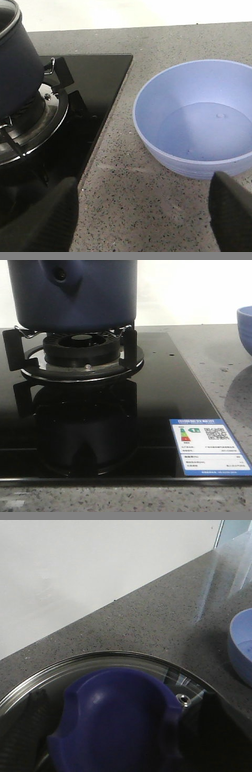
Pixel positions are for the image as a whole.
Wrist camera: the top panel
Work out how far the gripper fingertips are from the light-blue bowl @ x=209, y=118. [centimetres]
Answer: The fingertips are 23.7 cm from the light-blue bowl @ x=209, y=118.
